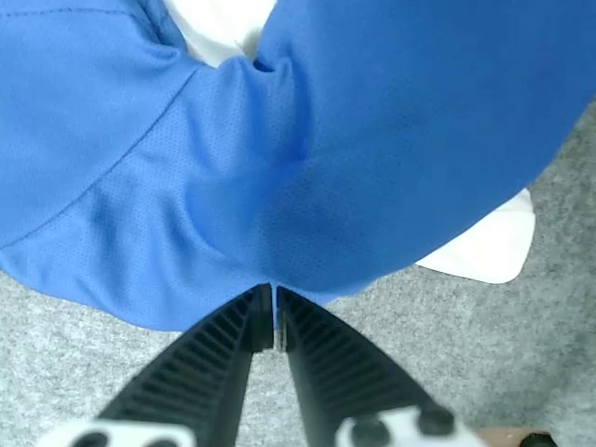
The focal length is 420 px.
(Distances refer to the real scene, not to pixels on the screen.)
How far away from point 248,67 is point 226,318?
7.1 centimetres

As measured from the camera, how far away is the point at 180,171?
5.84 inches

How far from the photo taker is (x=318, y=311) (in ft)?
0.38

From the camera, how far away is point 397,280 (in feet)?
0.70

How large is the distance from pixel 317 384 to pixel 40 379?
215 mm

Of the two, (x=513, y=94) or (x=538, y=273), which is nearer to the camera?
(x=513, y=94)

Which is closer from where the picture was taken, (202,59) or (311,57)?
(311,57)

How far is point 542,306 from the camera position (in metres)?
0.22

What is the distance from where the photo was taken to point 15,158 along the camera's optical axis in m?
0.14

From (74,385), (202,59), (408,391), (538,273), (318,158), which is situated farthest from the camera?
(74,385)

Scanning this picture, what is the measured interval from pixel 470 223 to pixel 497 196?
1.2 cm

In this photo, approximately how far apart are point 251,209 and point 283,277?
0.074 feet

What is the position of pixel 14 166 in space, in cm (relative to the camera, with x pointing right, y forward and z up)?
(-9.3, 13.9, 1.9)

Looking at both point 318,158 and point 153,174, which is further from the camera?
point 153,174

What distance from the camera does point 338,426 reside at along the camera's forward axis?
0.08 metres

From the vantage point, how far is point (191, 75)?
0.13m

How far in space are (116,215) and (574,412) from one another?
0.27m

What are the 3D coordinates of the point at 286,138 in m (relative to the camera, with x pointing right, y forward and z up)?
(-0.003, 0.117, 0.024)

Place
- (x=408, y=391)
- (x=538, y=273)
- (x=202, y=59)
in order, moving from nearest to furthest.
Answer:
1. (x=408, y=391)
2. (x=202, y=59)
3. (x=538, y=273)

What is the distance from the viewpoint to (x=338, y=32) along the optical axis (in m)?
0.10

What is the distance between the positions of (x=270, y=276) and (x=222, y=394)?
0.04 metres

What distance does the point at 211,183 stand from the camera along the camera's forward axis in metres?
0.14

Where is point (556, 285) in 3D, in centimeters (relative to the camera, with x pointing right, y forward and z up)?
(13.2, 21.4, -3.1)
